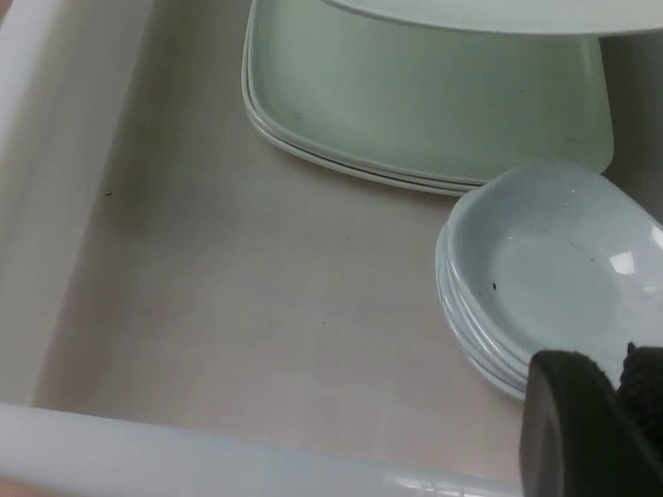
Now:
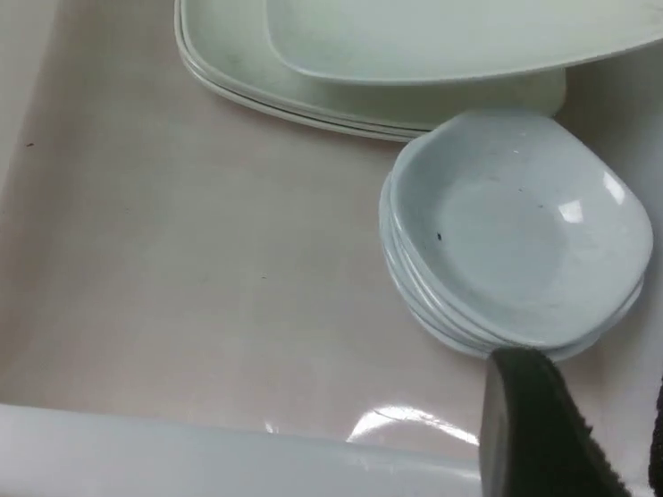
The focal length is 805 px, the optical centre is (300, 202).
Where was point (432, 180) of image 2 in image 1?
[487, 231]
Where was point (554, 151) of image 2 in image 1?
[604, 206]
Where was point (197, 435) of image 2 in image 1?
[279, 452]
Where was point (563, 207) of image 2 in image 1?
[614, 259]
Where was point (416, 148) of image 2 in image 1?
[469, 202]
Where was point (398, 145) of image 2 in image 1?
[452, 199]
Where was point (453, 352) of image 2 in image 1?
[511, 400]
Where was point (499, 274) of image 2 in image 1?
[552, 323]
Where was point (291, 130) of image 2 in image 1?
[350, 184]
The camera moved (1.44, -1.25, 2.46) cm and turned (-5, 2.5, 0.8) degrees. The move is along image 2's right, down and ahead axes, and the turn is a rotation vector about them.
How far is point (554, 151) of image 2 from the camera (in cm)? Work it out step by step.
Match in image 1: (604, 206)
Lens distortion: small
Without the rotation = (604, 206) rotated by (5, -2.5, -0.8) degrees = (565, 132)
Disparity in y = 132 - 151 = -19 px
Pixels from centre = 132 - 202 = -70 px
Depth = (focal length * move down - pixels from centre * move ahead) / disparity = (805 * (-1.25) - (-70) * 2.46) / (-19) = (-1006.25 - (-172.2)) / (-19) = -834.05 / (-19) = 43.9 cm
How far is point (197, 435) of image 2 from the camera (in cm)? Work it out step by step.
Match in image 1: (279, 452)
Lens distortion: small
Without the rotation = (279, 452) rotated by (5, -2.5, -0.8) degrees = (248, 378)
Disparity in y = 378 - 435 = -57 px
Pixels from centre = 378 - 202 = 176 px
Depth = (focal length * move down - pixels from centre * move ahead) / disparity = (805 * (-1.25) - 176 * 2.46) / (-57) = (-1006.25 - 432.96) / (-57) = -1439.21 / (-57) = 25.2 cm
